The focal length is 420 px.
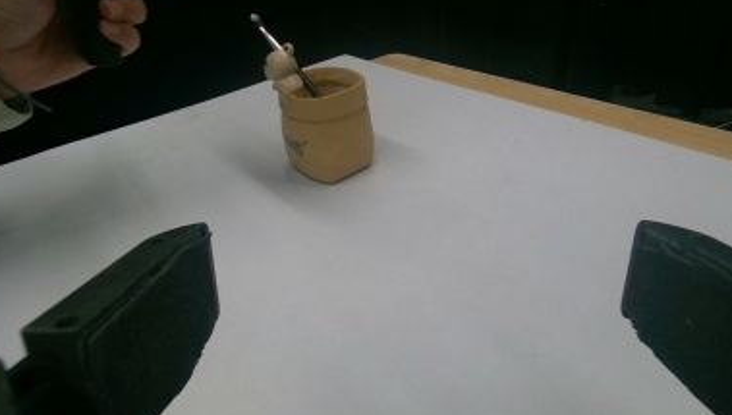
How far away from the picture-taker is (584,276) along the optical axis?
0.247 metres

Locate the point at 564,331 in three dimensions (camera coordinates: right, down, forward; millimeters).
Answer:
(106, 66, 218)

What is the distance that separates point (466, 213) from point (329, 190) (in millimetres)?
116

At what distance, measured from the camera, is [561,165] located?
349 millimetres

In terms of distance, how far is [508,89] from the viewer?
536 mm

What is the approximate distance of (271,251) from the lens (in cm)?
29.8

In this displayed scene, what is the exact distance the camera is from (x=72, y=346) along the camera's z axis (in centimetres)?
5.5

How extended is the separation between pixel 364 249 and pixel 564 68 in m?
1.487

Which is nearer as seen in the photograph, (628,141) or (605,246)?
(605,246)

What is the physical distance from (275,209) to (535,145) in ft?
0.784

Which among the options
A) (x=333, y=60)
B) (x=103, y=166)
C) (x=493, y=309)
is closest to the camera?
(x=493, y=309)

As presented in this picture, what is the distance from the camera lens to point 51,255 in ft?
1.049

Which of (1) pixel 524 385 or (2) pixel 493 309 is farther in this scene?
(2) pixel 493 309

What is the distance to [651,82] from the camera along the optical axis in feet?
5.955

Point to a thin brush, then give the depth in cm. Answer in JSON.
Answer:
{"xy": [277, 45], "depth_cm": 35.1}

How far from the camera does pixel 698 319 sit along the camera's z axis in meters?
0.066

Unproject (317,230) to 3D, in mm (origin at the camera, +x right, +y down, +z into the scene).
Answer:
(-35, 17, 311)

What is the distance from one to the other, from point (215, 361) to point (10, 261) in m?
0.209
